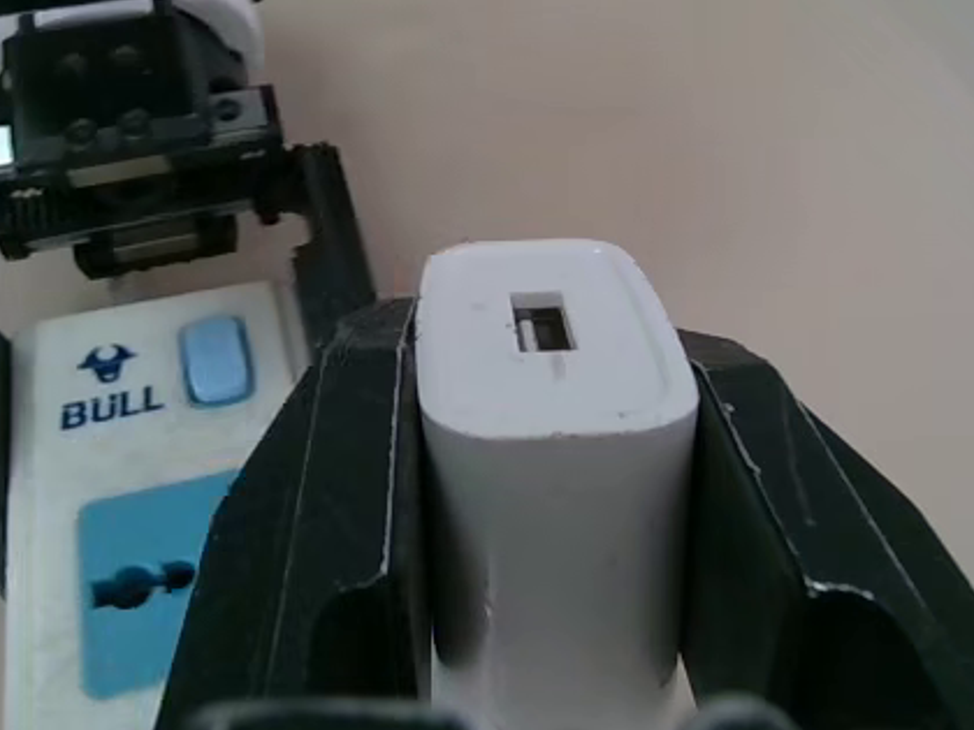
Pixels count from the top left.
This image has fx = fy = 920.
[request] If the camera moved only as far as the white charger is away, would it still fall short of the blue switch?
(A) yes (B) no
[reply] A
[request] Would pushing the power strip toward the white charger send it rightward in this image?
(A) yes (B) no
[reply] A
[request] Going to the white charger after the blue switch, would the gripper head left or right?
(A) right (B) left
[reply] A
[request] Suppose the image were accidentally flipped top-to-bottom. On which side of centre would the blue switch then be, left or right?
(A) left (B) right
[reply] A
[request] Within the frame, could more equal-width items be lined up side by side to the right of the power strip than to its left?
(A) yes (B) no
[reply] A
